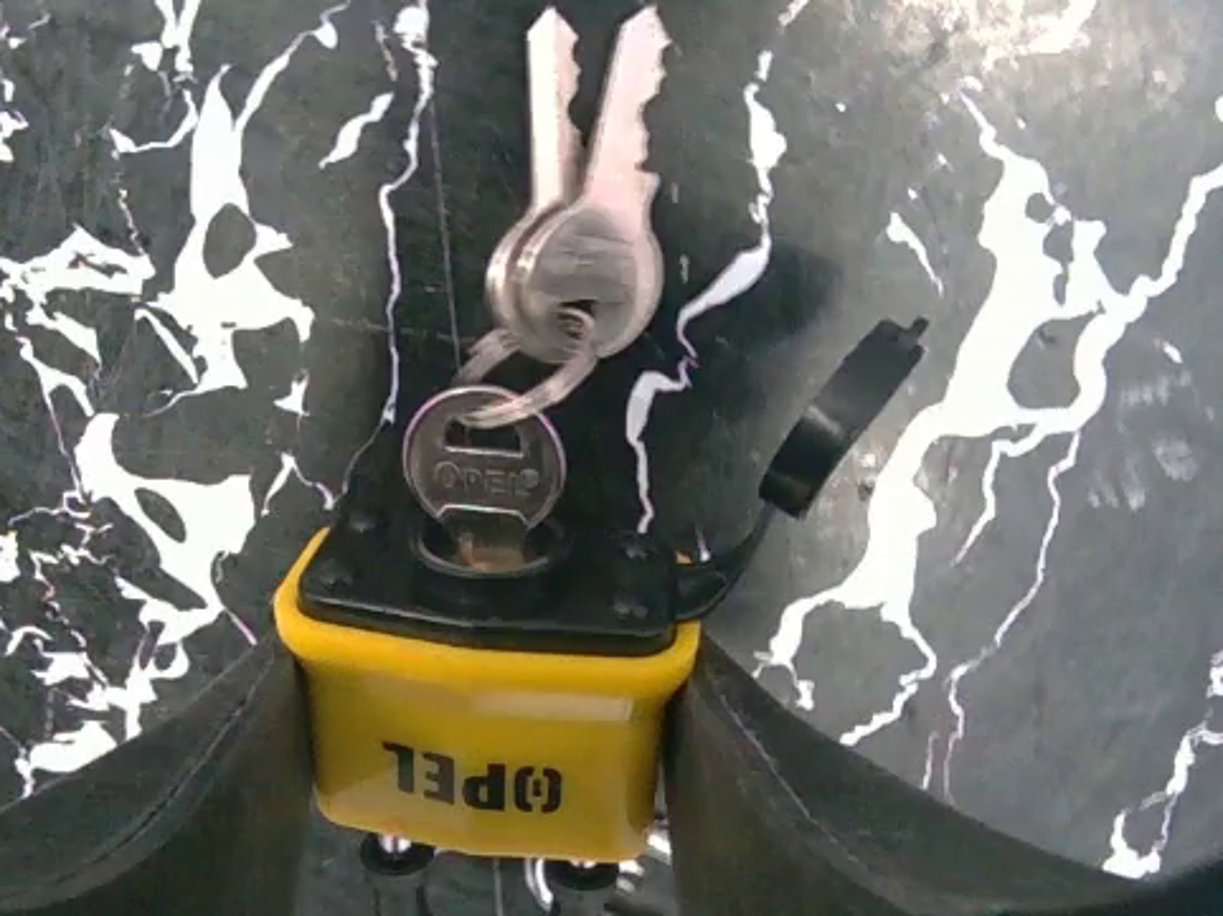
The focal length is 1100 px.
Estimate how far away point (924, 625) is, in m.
0.16
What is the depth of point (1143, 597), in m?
0.15
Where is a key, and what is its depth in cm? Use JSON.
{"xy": [483, 473], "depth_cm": 12.6}
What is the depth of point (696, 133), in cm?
13.1
